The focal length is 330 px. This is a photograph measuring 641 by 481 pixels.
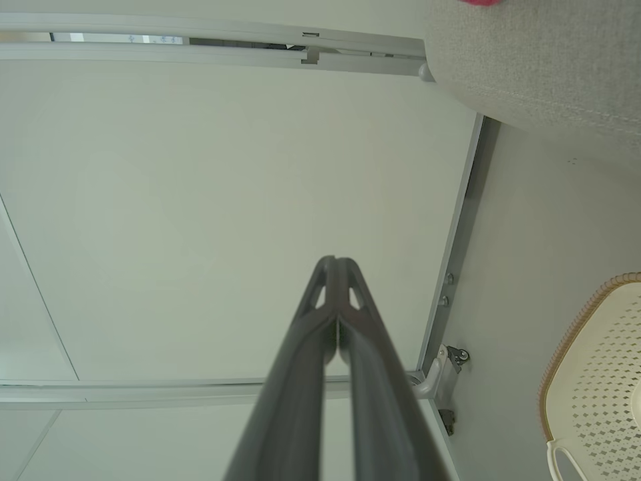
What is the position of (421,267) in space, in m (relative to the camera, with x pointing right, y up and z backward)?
(0.295, -0.081, -0.955)

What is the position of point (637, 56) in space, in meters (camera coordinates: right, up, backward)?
(0.158, 0.092, -0.152)

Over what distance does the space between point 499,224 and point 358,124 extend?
42.3 cm

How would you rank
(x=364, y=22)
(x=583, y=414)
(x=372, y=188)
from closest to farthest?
(x=583, y=414), (x=364, y=22), (x=372, y=188)

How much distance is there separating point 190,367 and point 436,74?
1085mm

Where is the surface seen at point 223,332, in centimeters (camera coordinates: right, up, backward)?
(-30.4, -28.8, -102.0)

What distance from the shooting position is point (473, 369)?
3.012 feet

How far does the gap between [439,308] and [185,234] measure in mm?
836

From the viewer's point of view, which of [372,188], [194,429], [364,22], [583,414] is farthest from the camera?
[194,429]

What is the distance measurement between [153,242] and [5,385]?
32.13 inches

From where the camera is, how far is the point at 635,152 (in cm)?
18.5

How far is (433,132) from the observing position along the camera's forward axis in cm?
78.1

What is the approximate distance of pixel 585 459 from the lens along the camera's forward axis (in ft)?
1.358

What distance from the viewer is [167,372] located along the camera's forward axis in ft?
3.549

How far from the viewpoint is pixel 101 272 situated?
2.964ft

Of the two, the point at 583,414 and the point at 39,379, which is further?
the point at 39,379

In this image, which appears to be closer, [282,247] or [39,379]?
[282,247]

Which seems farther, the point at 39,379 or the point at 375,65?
the point at 39,379

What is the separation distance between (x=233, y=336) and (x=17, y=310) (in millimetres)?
634

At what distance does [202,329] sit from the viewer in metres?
1.011

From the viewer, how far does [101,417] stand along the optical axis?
998 millimetres

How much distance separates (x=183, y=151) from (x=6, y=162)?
42.7 cm

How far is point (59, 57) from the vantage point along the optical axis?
67.0 cm
